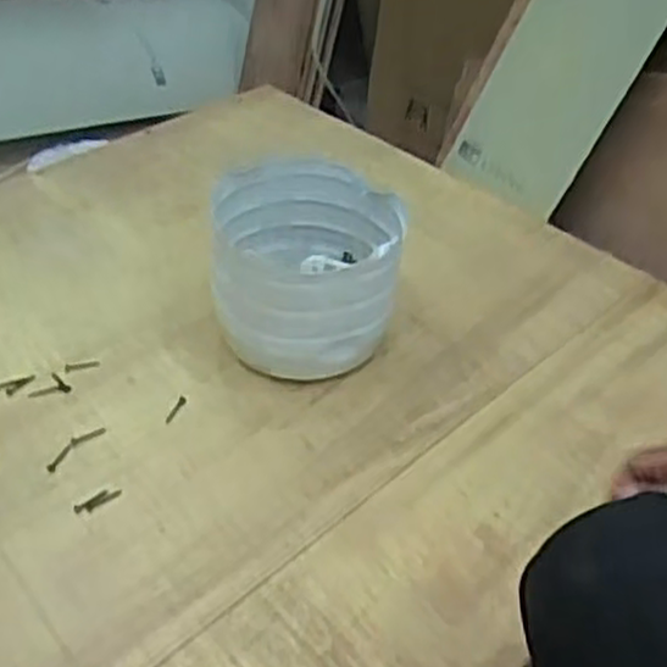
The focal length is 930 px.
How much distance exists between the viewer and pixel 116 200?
1049mm

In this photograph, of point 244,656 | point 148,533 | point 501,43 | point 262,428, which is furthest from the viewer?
point 501,43

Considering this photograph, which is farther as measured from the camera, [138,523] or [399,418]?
[399,418]

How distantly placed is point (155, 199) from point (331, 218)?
253mm

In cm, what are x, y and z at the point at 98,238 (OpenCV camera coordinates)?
(-25.6, -10.3, 100.2)

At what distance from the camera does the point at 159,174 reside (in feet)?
3.614

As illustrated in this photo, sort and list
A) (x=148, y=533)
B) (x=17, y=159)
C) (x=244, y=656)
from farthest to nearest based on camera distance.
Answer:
1. (x=17, y=159)
2. (x=148, y=533)
3. (x=244, y=656)

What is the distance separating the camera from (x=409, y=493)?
0.758 metres

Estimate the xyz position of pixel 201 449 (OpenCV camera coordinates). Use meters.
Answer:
(-0.111, 0.097, 0.789)

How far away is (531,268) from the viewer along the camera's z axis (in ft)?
3.270

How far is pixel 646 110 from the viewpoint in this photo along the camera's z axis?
3.162 ft

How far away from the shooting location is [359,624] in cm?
66.5

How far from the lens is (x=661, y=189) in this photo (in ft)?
3.271

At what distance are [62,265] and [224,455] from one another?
32.6 centimetres

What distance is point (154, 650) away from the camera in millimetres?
643

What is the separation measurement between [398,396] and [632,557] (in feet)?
1.114

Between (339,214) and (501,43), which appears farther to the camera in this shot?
(501,43)

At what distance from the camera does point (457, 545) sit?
28.54 inches

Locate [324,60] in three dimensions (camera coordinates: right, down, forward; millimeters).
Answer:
(-13, -404, 1354)

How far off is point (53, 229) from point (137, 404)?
0.306 metres

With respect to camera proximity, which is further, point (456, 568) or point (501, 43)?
point (501, 43)

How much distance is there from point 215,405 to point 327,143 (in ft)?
1.681

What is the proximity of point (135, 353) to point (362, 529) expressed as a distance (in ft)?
0.915
